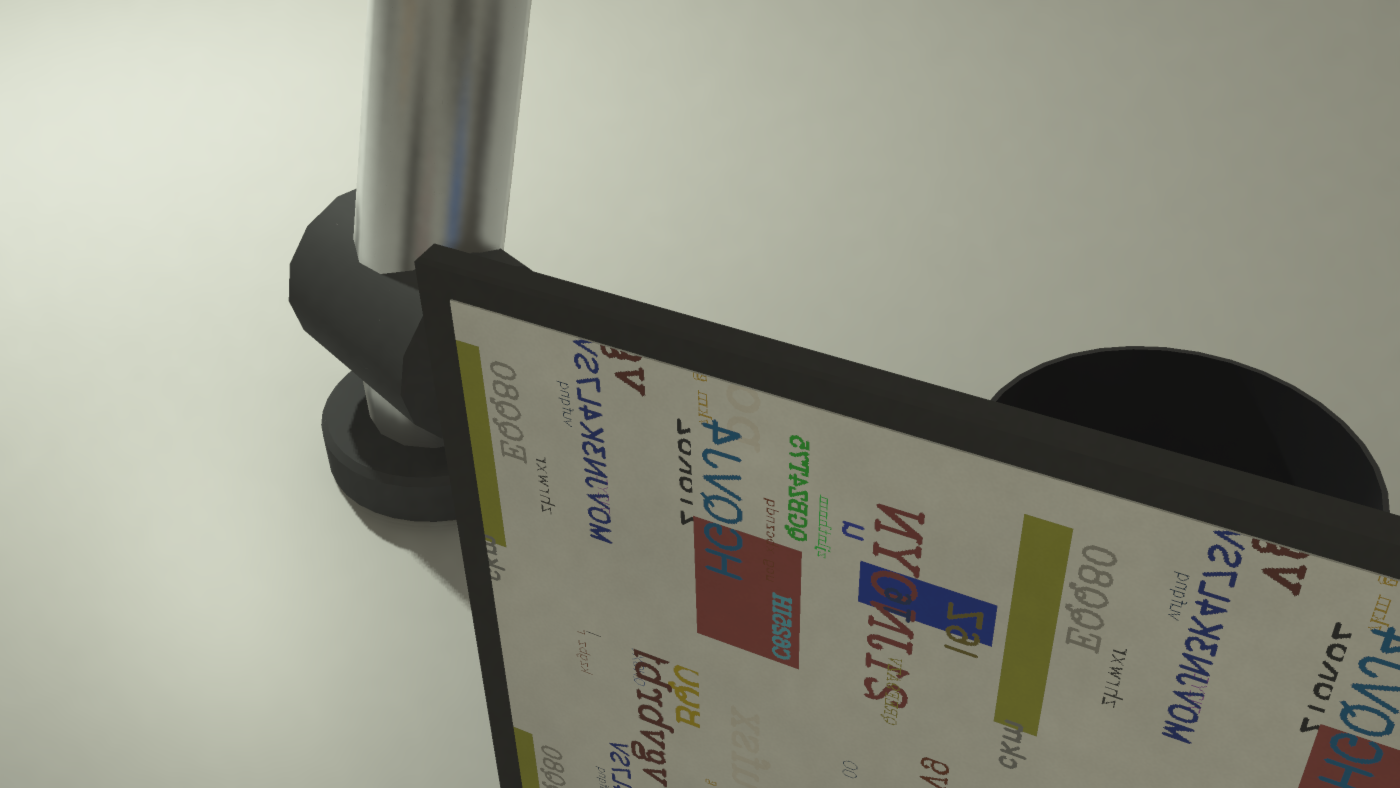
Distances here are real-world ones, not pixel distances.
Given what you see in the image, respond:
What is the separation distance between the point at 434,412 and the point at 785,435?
1.831 feet

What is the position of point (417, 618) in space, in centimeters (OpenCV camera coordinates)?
(-15.4, 12.3, 87.5)

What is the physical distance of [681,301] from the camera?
109.6 cm

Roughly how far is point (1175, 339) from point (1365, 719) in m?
0.761

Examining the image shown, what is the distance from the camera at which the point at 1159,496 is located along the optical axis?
12.20 inches

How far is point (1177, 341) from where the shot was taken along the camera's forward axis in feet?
3.444

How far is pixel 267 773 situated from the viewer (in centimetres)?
79.6

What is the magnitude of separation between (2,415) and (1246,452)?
0.756 m

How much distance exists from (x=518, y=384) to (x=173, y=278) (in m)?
0.826

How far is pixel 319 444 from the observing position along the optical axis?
0.989 m

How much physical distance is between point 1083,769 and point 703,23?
1134 mm

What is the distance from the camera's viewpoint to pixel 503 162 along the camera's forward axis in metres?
0.855

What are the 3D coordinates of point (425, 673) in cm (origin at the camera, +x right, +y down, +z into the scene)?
(-14.5, 14.8, 84.4)

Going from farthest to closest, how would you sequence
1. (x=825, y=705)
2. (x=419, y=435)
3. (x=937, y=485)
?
1. (x=419, y=435)
2. (x=825, y=705)
3. (x=937, y=485)

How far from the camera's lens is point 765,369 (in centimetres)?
33.8

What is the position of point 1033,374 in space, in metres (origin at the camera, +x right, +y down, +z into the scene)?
(0.177, -0.010, 0.846)

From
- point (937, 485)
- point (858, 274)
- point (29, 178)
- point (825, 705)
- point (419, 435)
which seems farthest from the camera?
point (29, 178)

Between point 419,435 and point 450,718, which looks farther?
point 419,435

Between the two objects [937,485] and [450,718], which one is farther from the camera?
[450,718]

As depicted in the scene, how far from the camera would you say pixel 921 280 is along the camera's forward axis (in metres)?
1.109

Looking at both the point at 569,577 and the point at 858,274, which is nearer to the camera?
the point at 569,577

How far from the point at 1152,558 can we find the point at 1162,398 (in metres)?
0.581

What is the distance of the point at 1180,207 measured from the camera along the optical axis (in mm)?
1173
